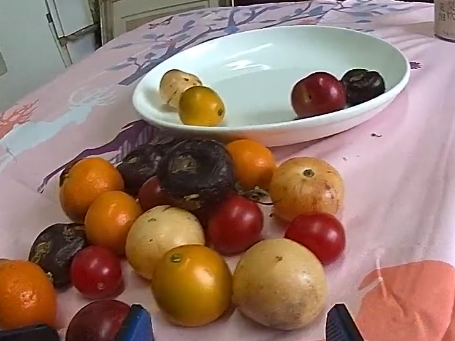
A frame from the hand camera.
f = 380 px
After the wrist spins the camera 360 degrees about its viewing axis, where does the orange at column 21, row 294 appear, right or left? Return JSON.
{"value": "left"}

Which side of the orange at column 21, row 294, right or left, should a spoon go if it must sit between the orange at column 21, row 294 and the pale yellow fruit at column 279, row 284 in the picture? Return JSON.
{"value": "right"}

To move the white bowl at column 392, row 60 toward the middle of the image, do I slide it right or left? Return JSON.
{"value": "left"}

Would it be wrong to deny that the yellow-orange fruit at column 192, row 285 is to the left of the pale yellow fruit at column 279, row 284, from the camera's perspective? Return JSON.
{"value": "yes"}

